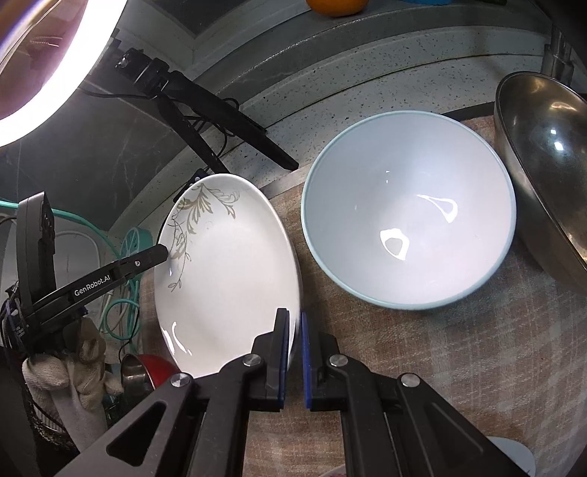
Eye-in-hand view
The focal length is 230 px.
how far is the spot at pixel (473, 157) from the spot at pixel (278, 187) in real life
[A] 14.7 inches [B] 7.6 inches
[B]
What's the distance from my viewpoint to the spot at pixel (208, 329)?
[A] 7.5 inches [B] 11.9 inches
[A]
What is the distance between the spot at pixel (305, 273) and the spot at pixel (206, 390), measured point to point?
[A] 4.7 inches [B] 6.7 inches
[A]
